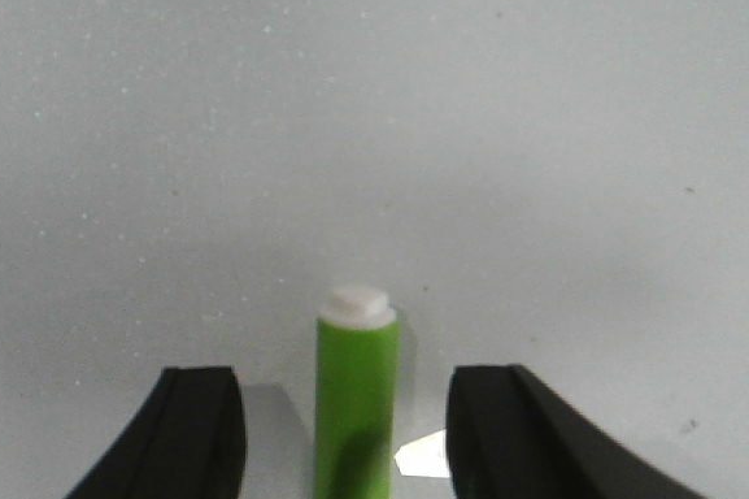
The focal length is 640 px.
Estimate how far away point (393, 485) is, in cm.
13.9
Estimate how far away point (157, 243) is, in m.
0.133
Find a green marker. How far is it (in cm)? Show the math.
Pixel: (357, 320)
Edge pixels: (316, 427), (391, 429)
Span in the image = √((391 - 316)² + (429 - 427)²) = 75 px
Real span ≈ 1.5 cm
Depth = focal length · real span / span in the image = 640 · 1.5 / 75 = 12.8 cm
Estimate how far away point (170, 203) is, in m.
0.132
